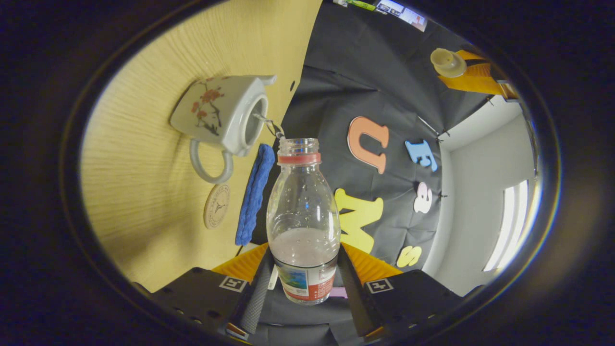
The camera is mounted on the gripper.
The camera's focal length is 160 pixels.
Question: What's the z-distance of the surface at (306, 137) from the camera?
Answer: 0.715 m.

Question: Which would the camera see as farther away: the surface at (303, 154) or the surface at (362, 99)?
Answer: The surface at (362, 99).

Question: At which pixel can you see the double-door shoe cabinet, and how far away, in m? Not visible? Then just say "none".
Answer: none

Question: Judging by depth only, is the white flowered teapot nearer to the viewer than the surface at (317, 280)? (Y/N)
Not visible? Then just say "none".
Answer: Y.

